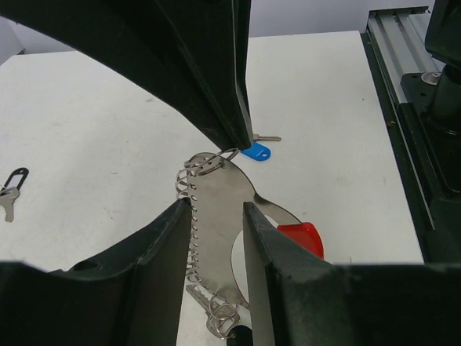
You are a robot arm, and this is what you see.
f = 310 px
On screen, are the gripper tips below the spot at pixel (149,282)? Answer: no
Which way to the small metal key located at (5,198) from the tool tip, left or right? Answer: left
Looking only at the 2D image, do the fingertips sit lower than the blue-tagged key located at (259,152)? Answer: yes
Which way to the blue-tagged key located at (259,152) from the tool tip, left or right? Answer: right
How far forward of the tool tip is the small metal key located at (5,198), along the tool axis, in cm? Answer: 11.9
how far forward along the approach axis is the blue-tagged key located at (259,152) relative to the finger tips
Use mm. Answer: 160
